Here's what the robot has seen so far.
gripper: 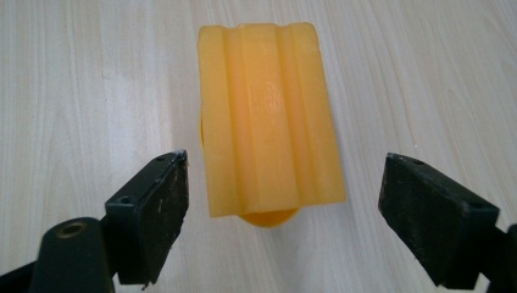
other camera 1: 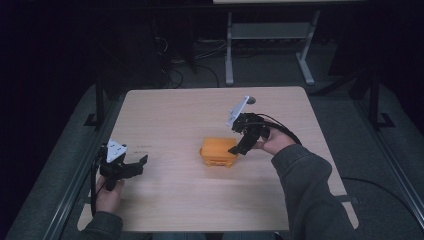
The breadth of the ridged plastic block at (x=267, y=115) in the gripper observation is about 7.1 cm.
